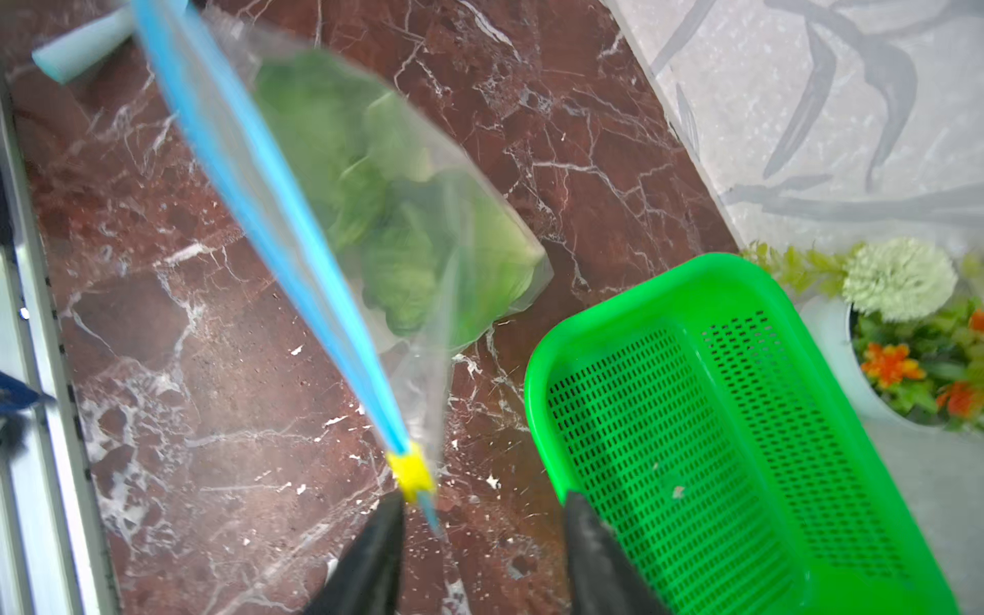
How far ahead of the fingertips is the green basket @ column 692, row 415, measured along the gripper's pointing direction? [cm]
22.9

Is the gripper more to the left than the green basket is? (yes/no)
yes

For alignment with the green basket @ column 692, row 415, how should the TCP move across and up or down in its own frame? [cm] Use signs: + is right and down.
[22.8, 17.6]

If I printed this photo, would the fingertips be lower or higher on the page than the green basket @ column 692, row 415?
lower

